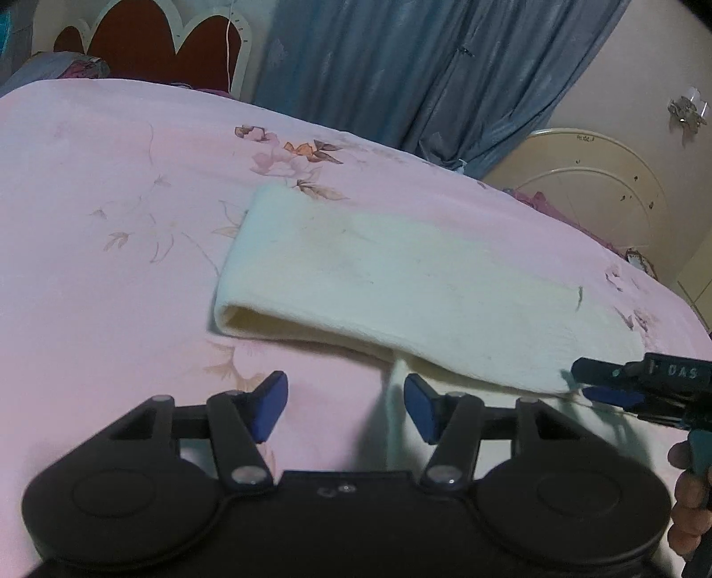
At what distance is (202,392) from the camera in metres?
0.14

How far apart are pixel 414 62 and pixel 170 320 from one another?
1.48 m

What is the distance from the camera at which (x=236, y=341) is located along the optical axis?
16.9 centimetres

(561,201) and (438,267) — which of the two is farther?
(561,201)

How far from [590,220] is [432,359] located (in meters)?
2.03

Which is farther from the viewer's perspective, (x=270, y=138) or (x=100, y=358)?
(x=270, y=138)

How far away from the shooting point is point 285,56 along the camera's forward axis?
1154mm

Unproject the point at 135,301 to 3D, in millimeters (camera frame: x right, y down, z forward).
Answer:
(-125, -1, 164)

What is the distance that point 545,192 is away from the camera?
1510 mm

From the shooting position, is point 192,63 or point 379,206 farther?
point 192,63

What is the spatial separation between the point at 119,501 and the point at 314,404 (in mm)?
120

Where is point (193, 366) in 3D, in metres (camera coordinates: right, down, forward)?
(-0.079, 0.033, 0.152)

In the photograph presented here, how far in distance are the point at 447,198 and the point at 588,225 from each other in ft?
5.96

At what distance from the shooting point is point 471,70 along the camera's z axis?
45.58 inches

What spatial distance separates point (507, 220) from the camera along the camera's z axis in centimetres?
41.0

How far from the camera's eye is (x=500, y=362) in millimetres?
213

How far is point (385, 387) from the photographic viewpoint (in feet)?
0.59
